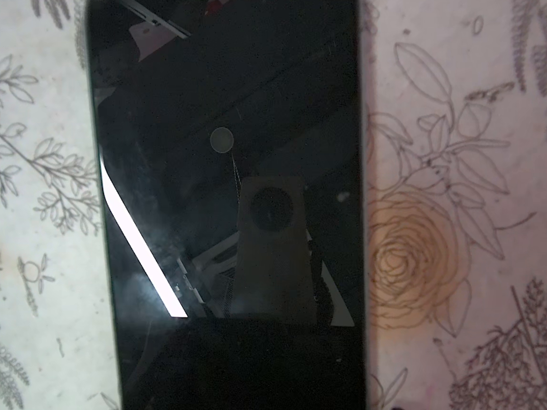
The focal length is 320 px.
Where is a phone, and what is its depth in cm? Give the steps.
Position in the image: (226, 80)
Edge pixels: (108, 255), (363, 246)
Size in the image = sqrt((363 - 108)^2 + (255 - 246)^2) = 255 px
Physical size: about 7.4 cm
Depth = focal length * physical size / size in the image = 320 * 7.4 / 255 = 9.3 cm
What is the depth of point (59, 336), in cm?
10.0
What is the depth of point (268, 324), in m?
0.09
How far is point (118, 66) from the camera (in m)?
0.09
